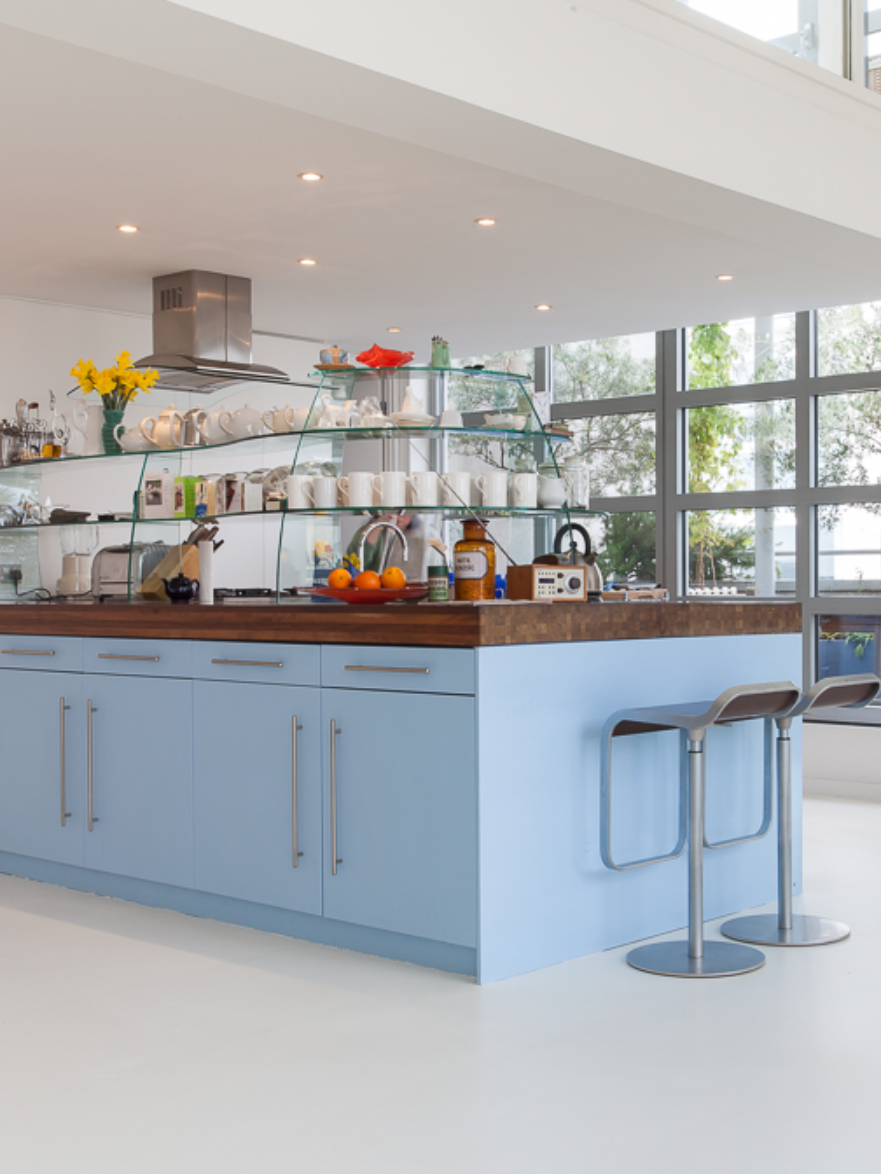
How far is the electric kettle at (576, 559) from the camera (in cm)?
421.5
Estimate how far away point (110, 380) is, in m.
5.617
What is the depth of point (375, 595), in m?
3.838
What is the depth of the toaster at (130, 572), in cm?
510.5
